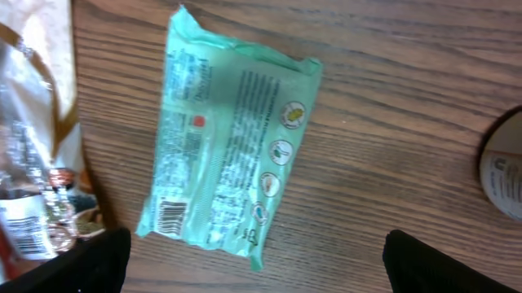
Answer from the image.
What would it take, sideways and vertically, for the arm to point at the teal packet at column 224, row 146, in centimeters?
left by 1.9 and up by 1.1
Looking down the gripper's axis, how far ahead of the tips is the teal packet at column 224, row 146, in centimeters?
5.7
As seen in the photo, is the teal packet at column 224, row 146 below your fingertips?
no
